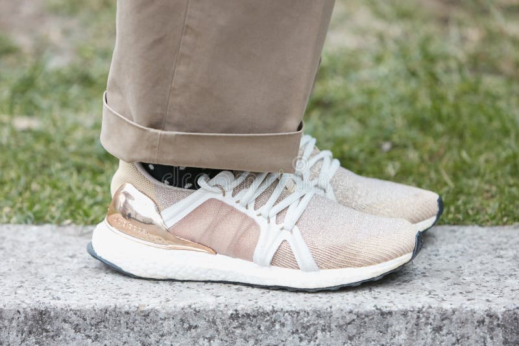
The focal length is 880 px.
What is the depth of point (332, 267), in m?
0.751
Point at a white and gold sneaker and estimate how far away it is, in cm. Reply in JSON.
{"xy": [246, 232], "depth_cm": 76.8}
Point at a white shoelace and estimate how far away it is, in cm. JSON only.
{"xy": [259, 187], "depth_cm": 77.6}
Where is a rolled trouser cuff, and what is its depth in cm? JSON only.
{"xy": [198, 147], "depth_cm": 72.8}
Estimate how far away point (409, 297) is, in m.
0.731
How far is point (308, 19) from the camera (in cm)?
71.1
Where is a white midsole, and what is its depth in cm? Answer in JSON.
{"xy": [219, 265], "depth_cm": 77.3}
